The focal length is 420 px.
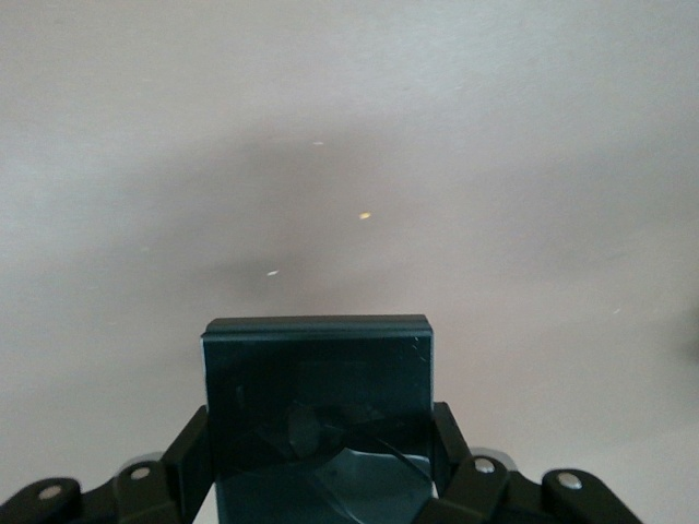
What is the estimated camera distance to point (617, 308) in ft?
1.092

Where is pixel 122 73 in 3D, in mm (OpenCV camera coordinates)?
(-152, -126, 277)

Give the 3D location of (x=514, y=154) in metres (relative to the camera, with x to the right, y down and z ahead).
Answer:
(0.113, -0.076, 0.293)

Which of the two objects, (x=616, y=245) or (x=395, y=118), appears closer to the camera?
(x=395, y=118)

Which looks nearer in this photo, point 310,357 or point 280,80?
point 310,357

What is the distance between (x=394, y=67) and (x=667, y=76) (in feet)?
0.588

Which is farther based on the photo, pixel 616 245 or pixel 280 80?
pixel 616 245

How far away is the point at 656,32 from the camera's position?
26.6cm

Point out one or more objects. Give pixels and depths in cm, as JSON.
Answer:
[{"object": "glossy black rectangular phone", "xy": [316, 409], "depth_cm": 12.9}]

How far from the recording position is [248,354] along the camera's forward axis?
0.126 meters

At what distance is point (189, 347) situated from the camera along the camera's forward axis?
34.9 cm

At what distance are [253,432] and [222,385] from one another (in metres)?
0.018

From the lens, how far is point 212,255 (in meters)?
0.321

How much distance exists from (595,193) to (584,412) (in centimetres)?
19.4

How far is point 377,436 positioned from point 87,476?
40.2 cm

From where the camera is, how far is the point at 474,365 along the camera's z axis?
352 millimetres

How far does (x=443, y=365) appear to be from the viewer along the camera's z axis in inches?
13.89

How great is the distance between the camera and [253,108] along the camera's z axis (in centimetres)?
28.4
